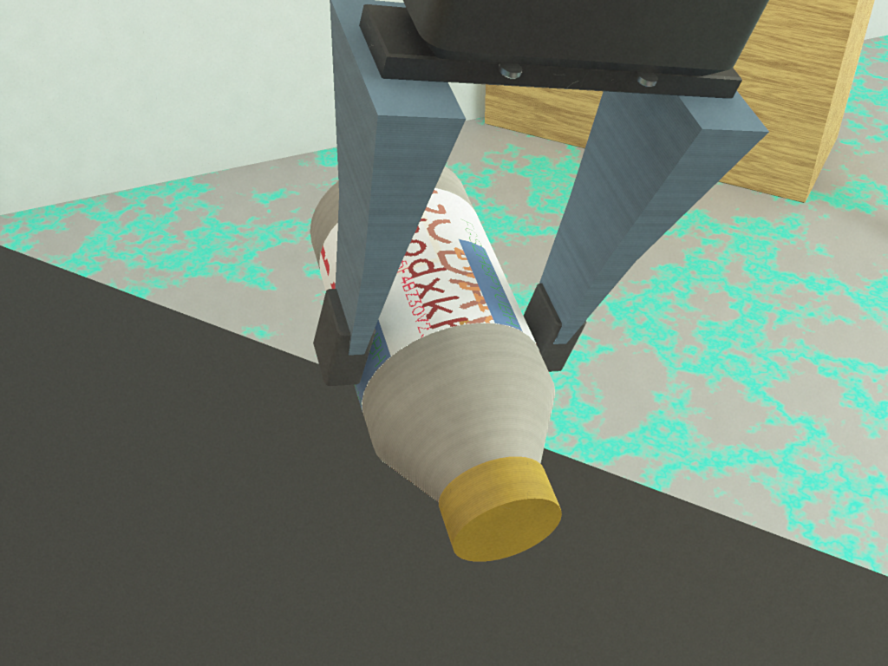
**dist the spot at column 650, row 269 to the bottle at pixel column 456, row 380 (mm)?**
Around 1612 mm, point to point.

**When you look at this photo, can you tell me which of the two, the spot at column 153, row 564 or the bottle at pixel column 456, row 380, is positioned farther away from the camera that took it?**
The spot at column 153, row 564 is the more distant one.

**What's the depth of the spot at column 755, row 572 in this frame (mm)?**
Close to 526 mm.

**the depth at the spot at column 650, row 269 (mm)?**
Around 1825 mm.

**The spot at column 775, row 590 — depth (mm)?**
Roughly 518 mm from the viewpoint.

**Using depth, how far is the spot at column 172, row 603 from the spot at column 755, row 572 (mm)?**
About 303 mm apart.

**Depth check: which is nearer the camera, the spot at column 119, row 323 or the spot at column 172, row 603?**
the spot at column 172, row 603

